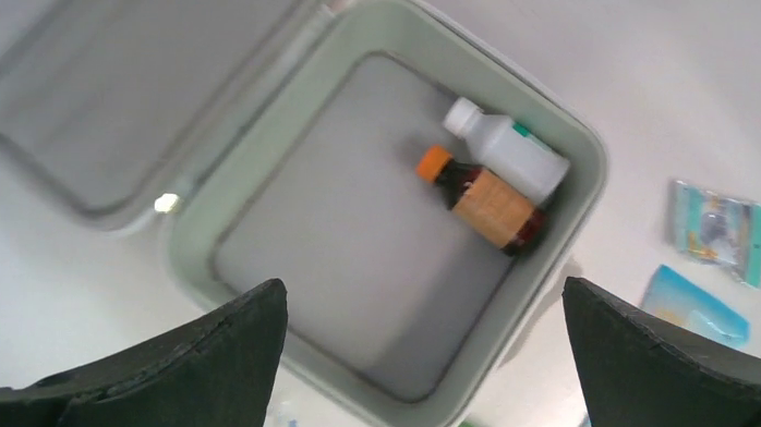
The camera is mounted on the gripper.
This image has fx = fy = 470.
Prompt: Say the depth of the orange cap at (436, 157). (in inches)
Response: The orange cap at (436, 157) appears at a camera distance of 14.1 in.

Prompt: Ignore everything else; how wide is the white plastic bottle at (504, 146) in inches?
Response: For the white plastic bottle at (504, 146), the width is 1.6 in.

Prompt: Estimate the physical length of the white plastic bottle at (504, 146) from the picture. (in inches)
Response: Judging from the image, the white plastic bottle at (504, 146) is about 4.0 in long.

